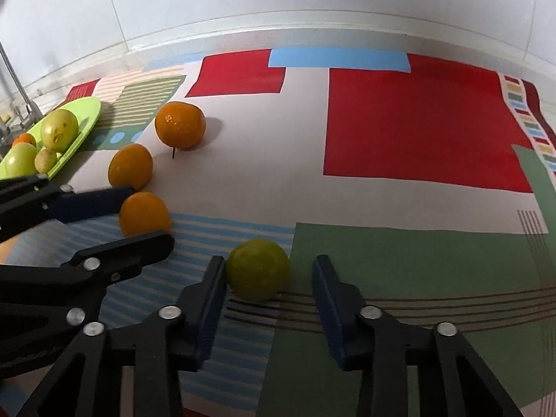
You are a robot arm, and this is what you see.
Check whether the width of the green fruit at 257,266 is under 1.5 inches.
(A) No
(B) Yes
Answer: B
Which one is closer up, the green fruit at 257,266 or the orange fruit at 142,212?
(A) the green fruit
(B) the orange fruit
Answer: A
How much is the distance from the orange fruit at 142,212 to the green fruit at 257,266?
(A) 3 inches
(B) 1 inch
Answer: A
